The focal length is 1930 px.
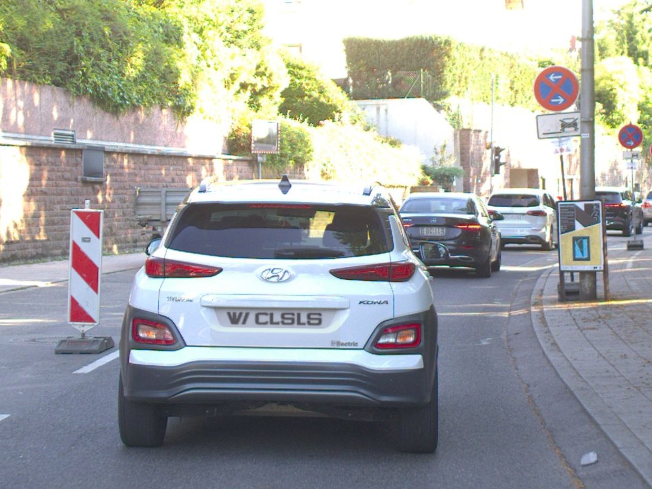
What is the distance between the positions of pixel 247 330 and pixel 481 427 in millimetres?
3101

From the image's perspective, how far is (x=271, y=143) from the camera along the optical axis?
5399 centimetres

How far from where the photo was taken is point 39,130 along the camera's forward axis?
1528 inches

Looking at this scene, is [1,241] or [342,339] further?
[1,241]

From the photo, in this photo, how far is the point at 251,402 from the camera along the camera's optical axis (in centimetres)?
1015

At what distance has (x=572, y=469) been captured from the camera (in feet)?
35.8

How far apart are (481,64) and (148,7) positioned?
32.6 metres

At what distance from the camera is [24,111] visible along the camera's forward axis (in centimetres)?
3797

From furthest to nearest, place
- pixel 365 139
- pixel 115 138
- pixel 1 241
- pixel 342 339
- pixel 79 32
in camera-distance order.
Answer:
pixel 365 139, pixel 115 138, pixel 79 32, pixel 1 241, pixel 342 339

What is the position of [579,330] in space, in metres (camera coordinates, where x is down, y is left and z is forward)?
(0.88, -2.65, 20.11)

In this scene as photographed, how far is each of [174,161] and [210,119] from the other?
5246 mm

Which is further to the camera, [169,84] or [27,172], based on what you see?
[169,84]

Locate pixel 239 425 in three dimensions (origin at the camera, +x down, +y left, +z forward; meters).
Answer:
(0.98, 0.47, 10.58)

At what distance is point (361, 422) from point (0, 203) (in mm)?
25471

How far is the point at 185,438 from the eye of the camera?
10.6 metres

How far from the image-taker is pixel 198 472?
1060 centimetres

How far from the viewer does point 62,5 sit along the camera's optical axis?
132 feet

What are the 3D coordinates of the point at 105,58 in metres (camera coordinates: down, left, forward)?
(-4.11, 4.91, 42.80)

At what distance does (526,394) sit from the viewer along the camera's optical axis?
14813 mm

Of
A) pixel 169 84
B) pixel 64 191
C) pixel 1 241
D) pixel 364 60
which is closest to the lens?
pixel 1 241

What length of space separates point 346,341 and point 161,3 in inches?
1716

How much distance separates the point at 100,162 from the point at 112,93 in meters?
3.08
